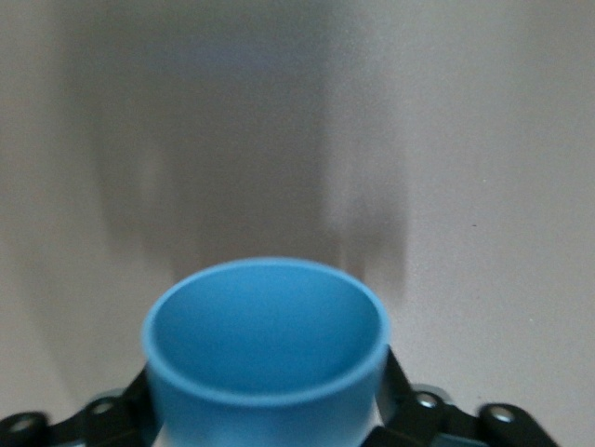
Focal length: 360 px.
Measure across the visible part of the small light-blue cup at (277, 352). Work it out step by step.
True size ≈ 8.1 cm
Opposite edges: (145, 352), (387, 352)
Size in the image = 387 - 145 = 242 px
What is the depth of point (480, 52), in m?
0.156
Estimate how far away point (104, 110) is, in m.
0.167
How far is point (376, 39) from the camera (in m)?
0.158
